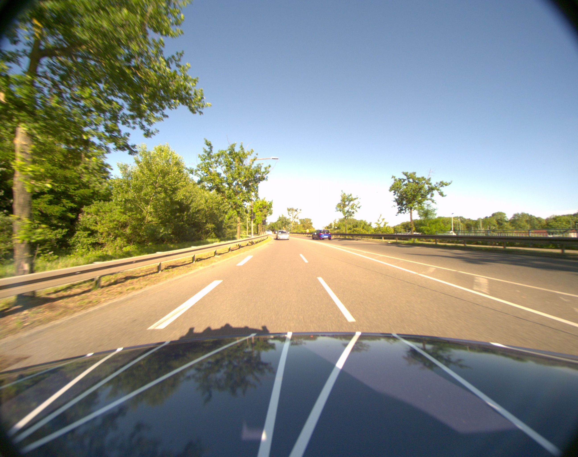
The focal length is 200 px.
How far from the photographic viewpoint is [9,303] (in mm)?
3245

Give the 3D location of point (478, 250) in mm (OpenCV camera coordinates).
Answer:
(10321, 1090, 11098)

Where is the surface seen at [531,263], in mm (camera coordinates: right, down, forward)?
(9431, 1265, 7923)

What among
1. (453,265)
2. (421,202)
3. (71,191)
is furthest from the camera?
(421,202)

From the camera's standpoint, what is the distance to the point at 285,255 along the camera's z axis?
42.1 ft

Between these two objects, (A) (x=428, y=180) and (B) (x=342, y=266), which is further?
(A) (x=428, y=180)

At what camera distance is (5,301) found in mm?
3223

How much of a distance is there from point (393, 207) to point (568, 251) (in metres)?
9.74

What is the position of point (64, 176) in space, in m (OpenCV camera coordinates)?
(-12.50, -3.00, 11.23)

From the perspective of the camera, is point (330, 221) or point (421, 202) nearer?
point (421, 202)

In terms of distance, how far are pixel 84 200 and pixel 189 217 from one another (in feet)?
22.2

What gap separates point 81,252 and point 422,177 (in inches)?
966

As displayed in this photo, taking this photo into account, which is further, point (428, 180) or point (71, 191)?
point (428, 180)

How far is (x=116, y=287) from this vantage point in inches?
226

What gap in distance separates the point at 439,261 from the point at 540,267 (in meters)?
2.88

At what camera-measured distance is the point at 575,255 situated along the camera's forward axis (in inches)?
353

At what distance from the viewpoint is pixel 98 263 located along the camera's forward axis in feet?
31.2

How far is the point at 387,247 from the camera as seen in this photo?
49.1 feet

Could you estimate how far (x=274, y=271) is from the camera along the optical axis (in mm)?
8098

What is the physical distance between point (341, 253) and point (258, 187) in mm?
7730

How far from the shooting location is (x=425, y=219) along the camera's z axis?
2021cm

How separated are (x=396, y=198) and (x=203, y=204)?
61.6 feet

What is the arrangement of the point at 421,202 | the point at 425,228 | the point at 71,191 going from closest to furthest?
the point at 71,191 → the point at 421,202 → the point at 425,228
